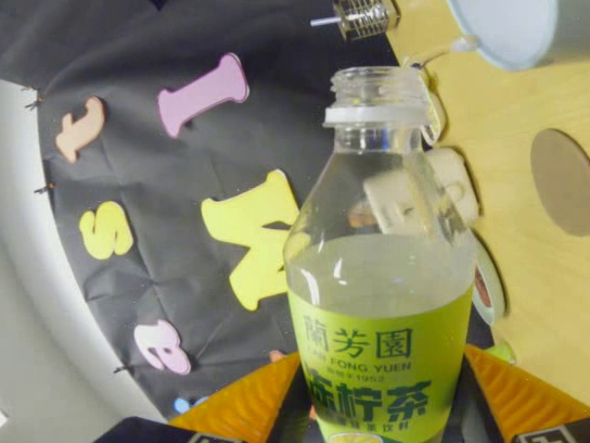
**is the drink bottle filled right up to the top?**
no, there's a good bit of empty space above the liquid.

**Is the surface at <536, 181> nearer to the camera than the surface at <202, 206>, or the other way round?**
The surface at <536, 181>

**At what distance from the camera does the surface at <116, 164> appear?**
36.7 in

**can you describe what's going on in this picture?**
a gripper with orange ribbed fingers is at a clear plastic bottle with a yellow-green label, partly filled with a pale drink. behind it are colourful letter cutouts on a black sheet, and to the right is a light wood-look surface with a round brown disc and a pale blue container at the top.

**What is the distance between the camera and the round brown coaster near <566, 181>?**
8.1 in

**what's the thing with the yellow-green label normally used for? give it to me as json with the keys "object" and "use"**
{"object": "plastic drink bottle", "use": "holding a beverage for drinking"}

